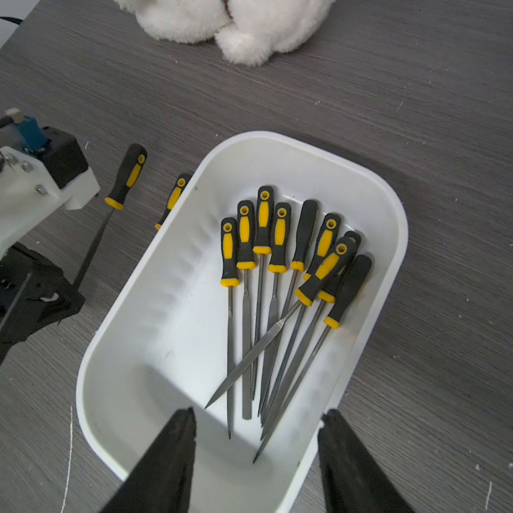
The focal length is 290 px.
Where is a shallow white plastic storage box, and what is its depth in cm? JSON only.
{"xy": [152, 367], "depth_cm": 25.3}
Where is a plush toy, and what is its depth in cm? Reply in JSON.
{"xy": [252, 29], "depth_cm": 28.6}
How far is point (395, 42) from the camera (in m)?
0.310
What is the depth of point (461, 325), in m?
0.228
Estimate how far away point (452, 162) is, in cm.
26.4
